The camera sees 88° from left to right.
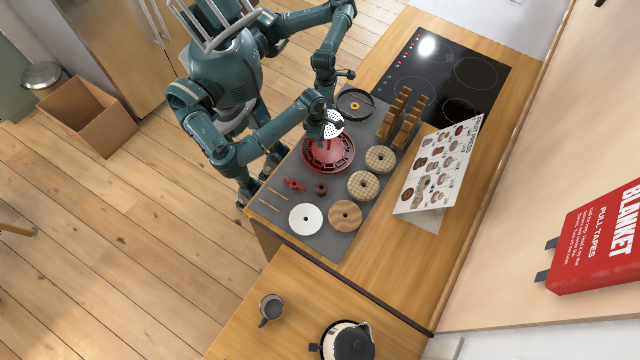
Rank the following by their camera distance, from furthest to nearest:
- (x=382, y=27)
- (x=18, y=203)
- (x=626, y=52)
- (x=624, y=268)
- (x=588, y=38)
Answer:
1. (x=382, y=27)
2. (x=18, y=203)
3. (x=588, y=38)
4. (x=626, y=52)
5. (x=624, y=268)

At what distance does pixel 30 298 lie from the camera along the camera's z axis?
197.4 cm

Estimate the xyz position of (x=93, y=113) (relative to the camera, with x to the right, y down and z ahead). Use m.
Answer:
(-1.750, -0.514, 2.570)

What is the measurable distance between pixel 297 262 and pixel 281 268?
63mm

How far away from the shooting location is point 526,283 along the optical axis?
743 mm

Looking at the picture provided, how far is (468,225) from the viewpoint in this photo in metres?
1.334

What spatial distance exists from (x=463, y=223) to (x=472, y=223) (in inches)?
1.45

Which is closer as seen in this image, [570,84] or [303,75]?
[570,84]

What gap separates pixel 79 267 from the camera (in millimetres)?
2064

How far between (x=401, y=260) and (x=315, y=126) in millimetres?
613

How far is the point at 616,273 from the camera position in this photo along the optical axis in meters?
0.480

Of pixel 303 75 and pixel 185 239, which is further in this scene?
pixel 303 75

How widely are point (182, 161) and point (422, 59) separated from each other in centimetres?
175.5

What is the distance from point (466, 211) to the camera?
136.1 cm

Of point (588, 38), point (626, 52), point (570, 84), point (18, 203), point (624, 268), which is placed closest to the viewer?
point (624, 268)

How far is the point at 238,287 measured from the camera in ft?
6.728

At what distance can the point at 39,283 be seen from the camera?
2013 mm

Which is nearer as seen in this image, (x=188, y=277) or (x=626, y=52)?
(x=626, y=52)

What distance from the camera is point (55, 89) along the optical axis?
7.508 ft

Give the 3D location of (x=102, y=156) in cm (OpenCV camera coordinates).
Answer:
(-153.9, -16.6, 235.3)

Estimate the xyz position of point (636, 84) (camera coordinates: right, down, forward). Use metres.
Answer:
(0.732, -0.221, 0.769)

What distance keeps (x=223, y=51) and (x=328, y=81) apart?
370 mm

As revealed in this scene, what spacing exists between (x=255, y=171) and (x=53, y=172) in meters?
1.411
